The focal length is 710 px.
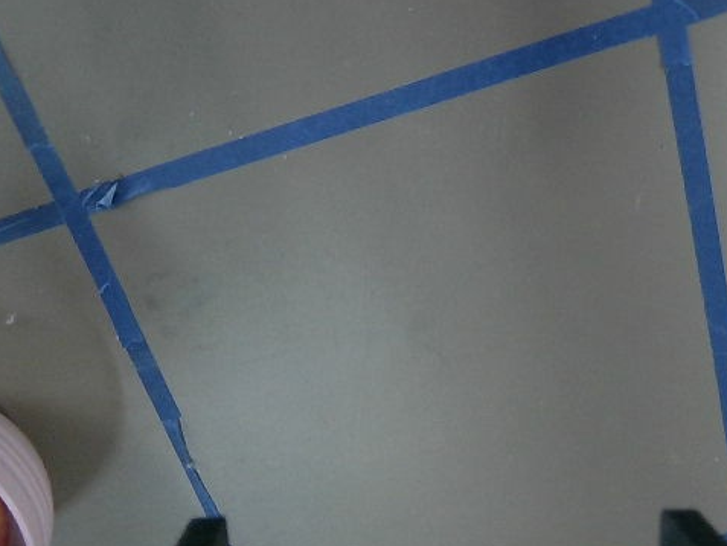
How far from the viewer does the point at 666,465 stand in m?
0.308

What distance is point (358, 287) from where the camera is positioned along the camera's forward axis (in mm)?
285

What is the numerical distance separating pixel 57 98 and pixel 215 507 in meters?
0.190

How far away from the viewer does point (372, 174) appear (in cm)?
26.9

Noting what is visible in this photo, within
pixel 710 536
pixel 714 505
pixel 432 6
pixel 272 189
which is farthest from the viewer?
pixel 714 505

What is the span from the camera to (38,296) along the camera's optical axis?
297 mm

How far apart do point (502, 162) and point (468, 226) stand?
0.028m

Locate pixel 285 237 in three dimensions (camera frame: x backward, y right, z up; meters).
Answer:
(-0.280, -0.031, 0.014)

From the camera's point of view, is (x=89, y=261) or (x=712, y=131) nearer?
(x=712, y=131)

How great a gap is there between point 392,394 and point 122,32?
0.175 meters

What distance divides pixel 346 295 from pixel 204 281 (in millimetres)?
58

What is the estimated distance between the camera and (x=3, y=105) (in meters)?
0.269

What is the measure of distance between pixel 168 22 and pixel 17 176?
8.6 centimetres

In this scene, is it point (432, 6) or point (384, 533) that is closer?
point (432, 6)

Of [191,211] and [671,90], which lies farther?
[191,211]

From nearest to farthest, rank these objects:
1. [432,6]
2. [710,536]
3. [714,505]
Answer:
[710,536] → [432,6] → [714,505]

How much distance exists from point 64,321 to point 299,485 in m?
0.125

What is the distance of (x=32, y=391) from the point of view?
1.029ft

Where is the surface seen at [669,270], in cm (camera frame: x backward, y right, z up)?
(-27.6, 12.1, 0.1)

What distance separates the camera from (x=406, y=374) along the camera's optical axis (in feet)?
0.976

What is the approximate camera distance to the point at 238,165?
0.271 metres

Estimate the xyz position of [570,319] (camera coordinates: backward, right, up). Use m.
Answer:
(-0.285, 0.084, -0.019)

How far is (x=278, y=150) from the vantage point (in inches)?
10.56
